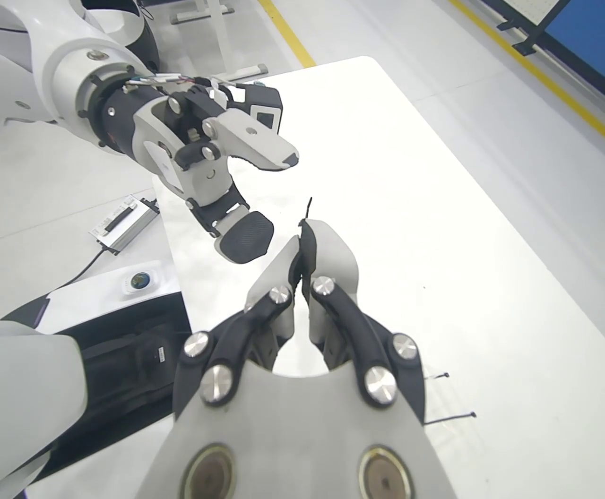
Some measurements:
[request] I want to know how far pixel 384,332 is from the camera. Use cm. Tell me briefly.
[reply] The camera is separated from pixel 384,332 by 7.6 cm.
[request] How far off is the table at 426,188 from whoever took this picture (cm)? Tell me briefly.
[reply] From the viewpoint of this photo, the table at 426,188 is 42.2 cm away.
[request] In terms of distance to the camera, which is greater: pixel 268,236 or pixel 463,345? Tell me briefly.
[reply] For pixel 268,236 versus pixel 463,345, the deeper object is pixel 463,345.
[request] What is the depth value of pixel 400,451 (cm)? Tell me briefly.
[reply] The depth of pixel 400,451 is 4.6 cm.
